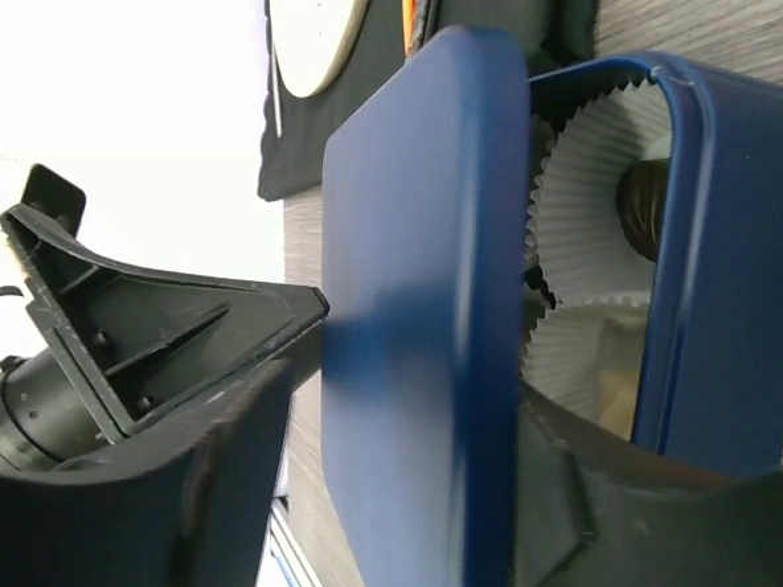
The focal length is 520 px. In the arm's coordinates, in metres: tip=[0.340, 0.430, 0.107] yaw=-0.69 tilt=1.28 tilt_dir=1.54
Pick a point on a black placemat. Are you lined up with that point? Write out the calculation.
Black placemat: at (554, 29)
Spot straight below the gripper: (385, 379)
Gap right in the image ≈ -0.001 m
Gap up in the image ≈ 0.116 m
Image right, in the arm's axes = (cos(yaw), sin(yaw)) = (cos(-0.69), sin(-0.69)) = (0.771, -0.637)
Image up, in the arm's axes = (-sin(yaw), cos(yaw)) = (0.637, 0.771)
Move = gap right × image right + gap up × image up = -0.001 × (0.771, -0.637) + 0.116 × (0.637, 0.771) = (0.073, 0.090) m
Goal = tip + move = (0.340, 0.430) + (0.073, 0.090) = (0.413, 0.520) m
Distance to move = √(0.073² + 0.090²) = 0.116 m
Lined up (within 0.02 m)? 0.116 ≥ 0.02, so no
